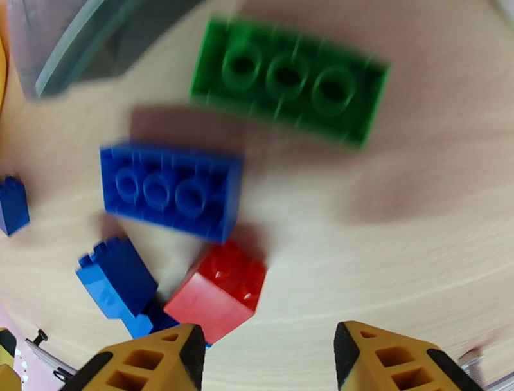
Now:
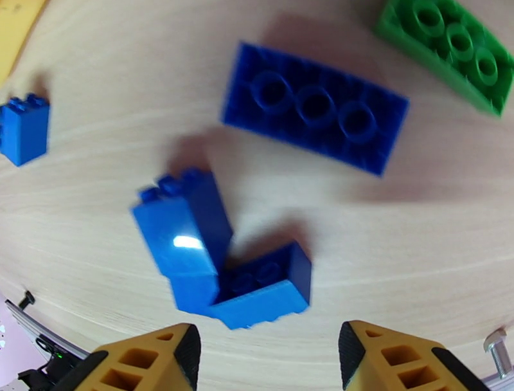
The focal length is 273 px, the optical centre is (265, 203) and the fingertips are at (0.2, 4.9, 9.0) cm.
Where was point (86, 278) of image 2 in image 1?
[78, 318]
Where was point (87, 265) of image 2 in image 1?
[75, 307]
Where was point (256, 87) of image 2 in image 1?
[118, 182]
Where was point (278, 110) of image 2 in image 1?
[134, 199]
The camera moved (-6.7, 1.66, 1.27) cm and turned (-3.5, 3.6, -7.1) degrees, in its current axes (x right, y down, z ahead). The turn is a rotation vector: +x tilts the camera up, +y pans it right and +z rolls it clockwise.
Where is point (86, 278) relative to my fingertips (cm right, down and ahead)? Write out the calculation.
In image 1: (78, 318)
Lens distortion: too large to triangulate
Depth by eye ~ 19.2 cm
Right of the camera ~ -15.9 cm
Down from the camera ~ 6.7 cm
Offset = (right, down, depth) - fingertips = (-15.9, 6.7, 19.2) - (0.2, 4.9, 9.0) = (-16.1, 1.8, 10.2) cm
Between the fingers? no
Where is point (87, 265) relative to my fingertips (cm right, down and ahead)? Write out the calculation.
In image 1: (75, 307)
Lens distortion: too large to triangulate
Depth by eye ~ 18.3 cm
Right of the camera ~ -14.9 cm
Down from the camera ~ 5.2 cm
Offset = (right, down, depth) - fingertips = (-14.9, 5.2, 18.3) - (0.2, 4.9, 9.0) = (-15.1, 0.3, 9.3) cm
Between the fingers? no
